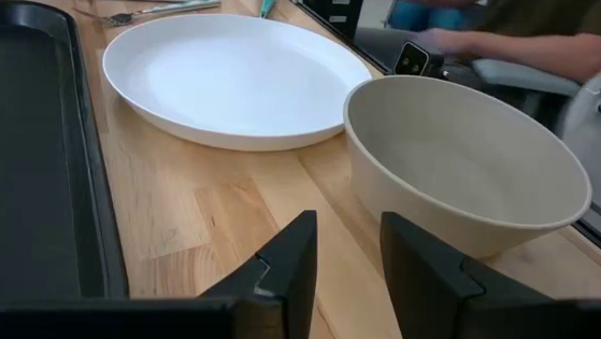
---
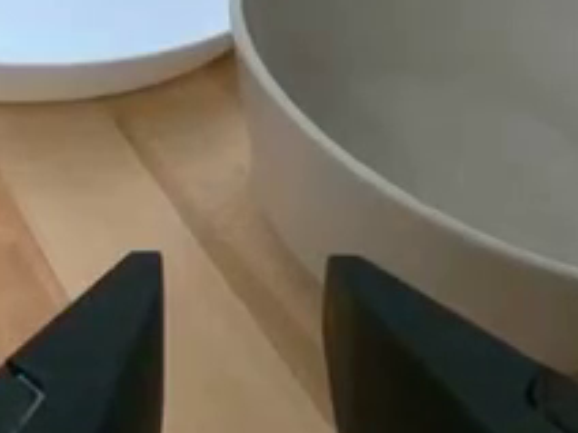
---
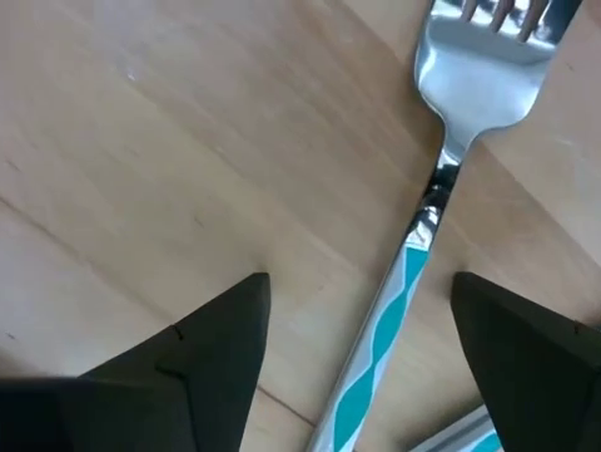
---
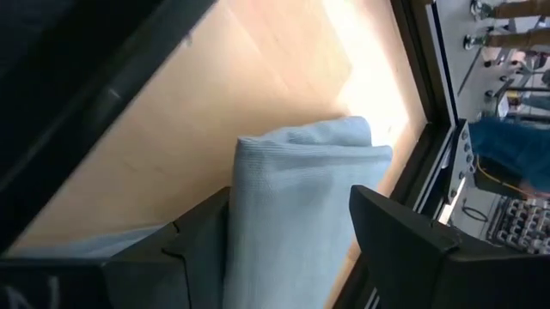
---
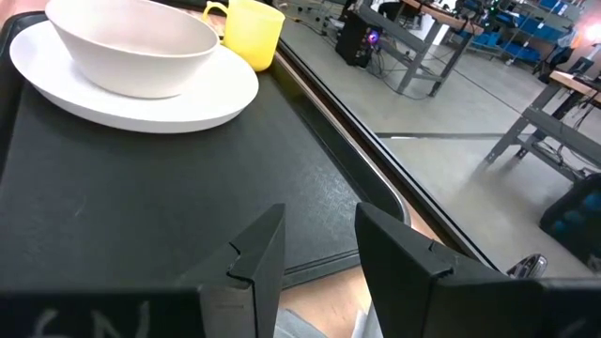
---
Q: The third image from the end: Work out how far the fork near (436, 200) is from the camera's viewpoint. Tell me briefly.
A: It's 9.3 cm away.
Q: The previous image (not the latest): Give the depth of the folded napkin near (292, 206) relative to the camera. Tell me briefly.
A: It's roughly 11.2 cm from the lens.
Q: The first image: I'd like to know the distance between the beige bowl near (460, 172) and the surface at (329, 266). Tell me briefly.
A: Estimated: 15.7 cm.
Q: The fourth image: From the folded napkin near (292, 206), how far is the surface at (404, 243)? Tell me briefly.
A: They're about 4.9 cm apart.
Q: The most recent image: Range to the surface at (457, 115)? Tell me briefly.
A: 320.4 cm or so.
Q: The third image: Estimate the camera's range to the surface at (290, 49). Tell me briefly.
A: About 8.6 cm.
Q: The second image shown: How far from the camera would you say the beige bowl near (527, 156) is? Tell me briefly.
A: 32.5 cm or so.
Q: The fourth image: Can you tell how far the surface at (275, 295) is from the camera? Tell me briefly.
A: 11.7 cm from the camera.
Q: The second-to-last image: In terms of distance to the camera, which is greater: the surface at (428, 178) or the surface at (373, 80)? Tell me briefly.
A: The surface at (428, 178) is deeper.
